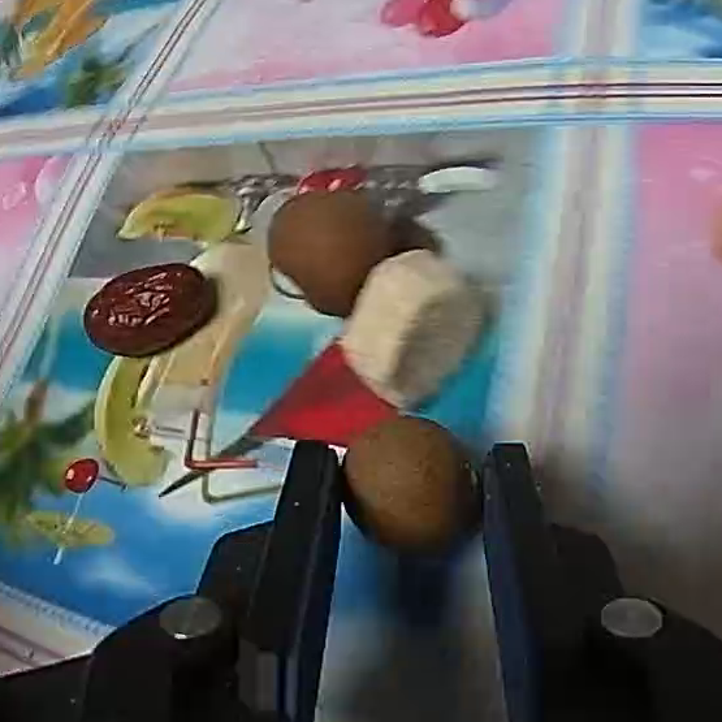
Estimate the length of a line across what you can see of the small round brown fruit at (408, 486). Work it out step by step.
True size ≈ 2.1 cm
Opposite edges: (372, 428), (448, 549)
Apparent size = sqrt((448 - 372)^2 + (549 - 428)^2) = 143 px
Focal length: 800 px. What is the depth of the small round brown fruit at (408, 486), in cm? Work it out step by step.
Distance = focal length * true size / apparent size = 800 * 2.1 / 143 = 11.7 cm
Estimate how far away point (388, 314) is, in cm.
13.7
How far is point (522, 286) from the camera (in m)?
0.158
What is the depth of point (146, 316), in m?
0.169
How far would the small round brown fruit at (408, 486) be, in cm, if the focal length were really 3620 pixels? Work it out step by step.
Distance = focal length * true size / apparent size = 3620 * 2.1 / 143 = 53.2 cm
